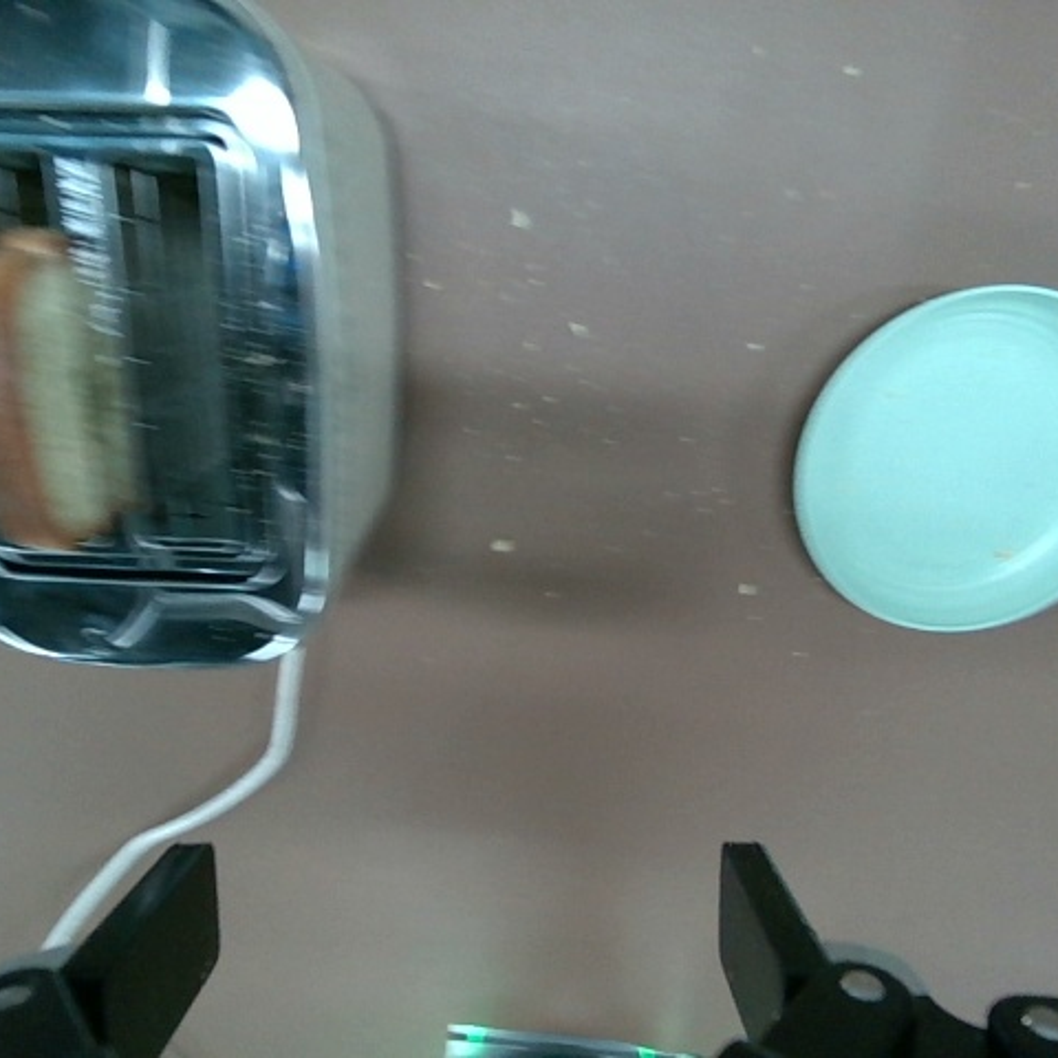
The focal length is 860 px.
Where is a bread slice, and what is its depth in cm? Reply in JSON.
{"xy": [40, 386], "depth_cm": 27.0}
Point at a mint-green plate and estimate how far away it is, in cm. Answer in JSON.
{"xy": [981, 452], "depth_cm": 48.6}
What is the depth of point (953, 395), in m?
0.474
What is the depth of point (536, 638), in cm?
53.6
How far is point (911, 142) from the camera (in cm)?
43.5
